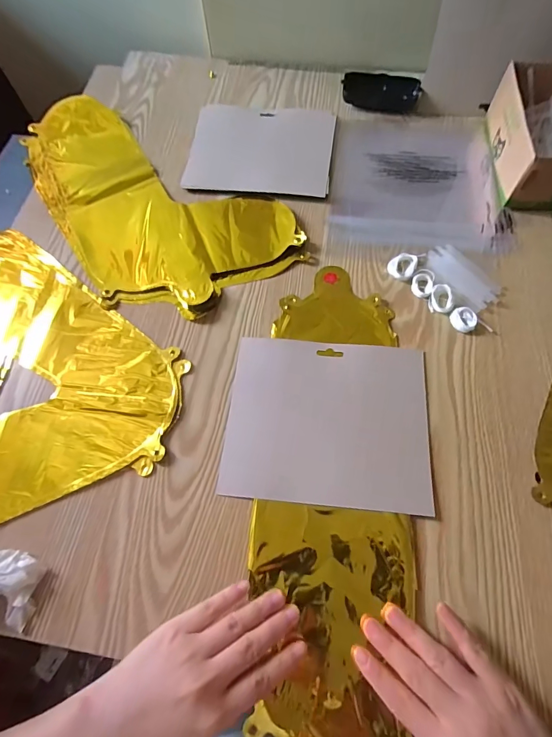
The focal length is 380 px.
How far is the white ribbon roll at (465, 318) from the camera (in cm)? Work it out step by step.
Opposite edges: (449, 319), (477, 319)
True size ≈ 3.1 cm
Apparent size = 477 - 449 = 28 px
Depth = focal length × true size / apparent size = 380 × 3.1 / 28 = 42.1 cm
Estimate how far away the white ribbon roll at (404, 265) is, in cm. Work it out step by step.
Opposite edges: (386, 267), (417, 267)
True size ≈ 3.6 cm
Apparent size = 417 - 386 = 31 px
Depth = focal length × true size / apparent size = 380 × 3.6 / 31 = 44.1 cm
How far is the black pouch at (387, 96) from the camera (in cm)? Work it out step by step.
Opposite edges: (341, 82), (422, 92)
True size ≈ 12.0 cm
Apparent size = √((422 - 341)² + (92 - 82)²) = 82 px
Depth = focal length × true size / apparent size = 380 × 12.0 / 82 = 55.6 cm
